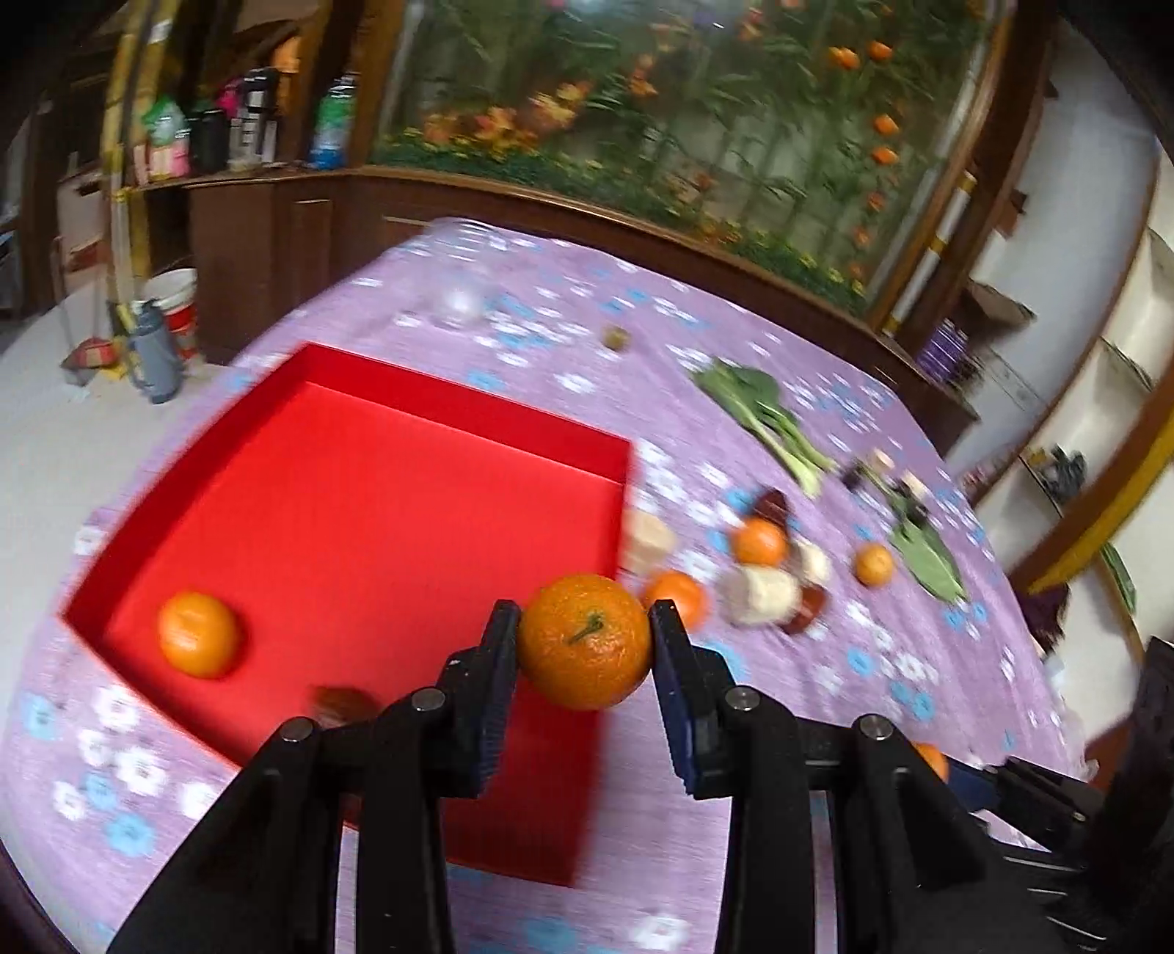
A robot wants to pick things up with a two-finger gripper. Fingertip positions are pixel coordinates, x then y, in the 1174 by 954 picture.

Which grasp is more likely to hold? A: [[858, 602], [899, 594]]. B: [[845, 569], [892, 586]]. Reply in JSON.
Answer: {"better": "B", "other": "misses"}

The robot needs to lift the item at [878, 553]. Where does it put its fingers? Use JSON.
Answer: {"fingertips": [[847, 545], [887, 598]]}

